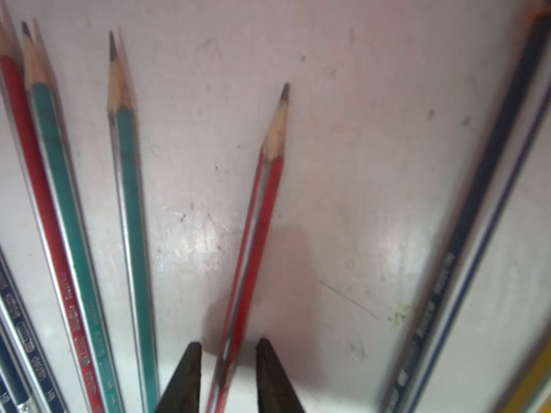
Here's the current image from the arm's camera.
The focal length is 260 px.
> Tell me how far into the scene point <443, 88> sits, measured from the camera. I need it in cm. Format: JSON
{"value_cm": 7.0}
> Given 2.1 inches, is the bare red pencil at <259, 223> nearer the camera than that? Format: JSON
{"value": false}
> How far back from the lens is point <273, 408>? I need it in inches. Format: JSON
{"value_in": 2.9}
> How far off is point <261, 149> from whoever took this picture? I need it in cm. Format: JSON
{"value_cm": 7.7}
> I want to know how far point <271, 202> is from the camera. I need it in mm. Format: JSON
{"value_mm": 80}
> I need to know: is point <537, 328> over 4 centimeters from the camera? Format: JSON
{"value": true}
